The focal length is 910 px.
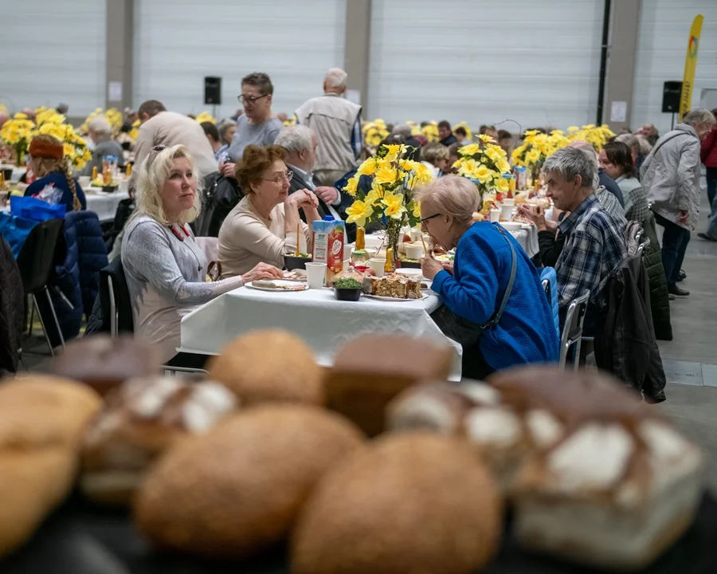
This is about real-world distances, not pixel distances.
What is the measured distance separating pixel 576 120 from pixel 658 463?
1738 cm

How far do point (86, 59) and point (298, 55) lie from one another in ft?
14.6

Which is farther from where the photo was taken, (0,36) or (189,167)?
(0,36)

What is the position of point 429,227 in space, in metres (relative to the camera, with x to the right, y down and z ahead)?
(0.26, -0.22, 3.32)

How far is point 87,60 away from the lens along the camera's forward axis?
18812 millimetres

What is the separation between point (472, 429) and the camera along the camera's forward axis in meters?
0.77

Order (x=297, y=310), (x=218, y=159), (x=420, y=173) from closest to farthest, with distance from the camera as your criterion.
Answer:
(x=297, y=310) < (x=420, y=173) < (x=218, y=159)

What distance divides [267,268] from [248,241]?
62cm

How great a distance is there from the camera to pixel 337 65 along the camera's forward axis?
18.0 metres

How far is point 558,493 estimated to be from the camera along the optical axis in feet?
2.32

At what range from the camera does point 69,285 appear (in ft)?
16.1

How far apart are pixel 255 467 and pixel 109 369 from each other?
234mm

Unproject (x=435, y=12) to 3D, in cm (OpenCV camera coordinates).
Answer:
(150, -535, 1772)

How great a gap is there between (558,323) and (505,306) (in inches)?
29.0

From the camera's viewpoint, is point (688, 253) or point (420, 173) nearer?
point (420, 173)

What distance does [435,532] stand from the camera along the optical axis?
2.15 feet

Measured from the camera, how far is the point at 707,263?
32.7ft

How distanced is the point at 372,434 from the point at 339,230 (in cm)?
259

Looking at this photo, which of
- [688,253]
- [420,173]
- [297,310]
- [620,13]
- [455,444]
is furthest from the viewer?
[620,13]

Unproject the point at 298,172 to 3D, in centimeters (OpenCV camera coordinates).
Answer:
(-34, -65, 520)

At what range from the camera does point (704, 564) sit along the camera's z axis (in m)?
0.78

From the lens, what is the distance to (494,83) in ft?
57.7
